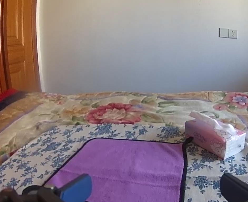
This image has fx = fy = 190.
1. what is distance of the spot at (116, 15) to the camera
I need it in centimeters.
175.7 cm
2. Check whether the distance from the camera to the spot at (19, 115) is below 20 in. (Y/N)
N
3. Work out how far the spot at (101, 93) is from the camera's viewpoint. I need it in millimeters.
1158 mm
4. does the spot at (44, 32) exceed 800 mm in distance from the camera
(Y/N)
Y
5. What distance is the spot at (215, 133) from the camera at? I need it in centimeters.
44.4 cm
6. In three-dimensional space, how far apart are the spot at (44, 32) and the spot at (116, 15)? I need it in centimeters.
86.5 cm
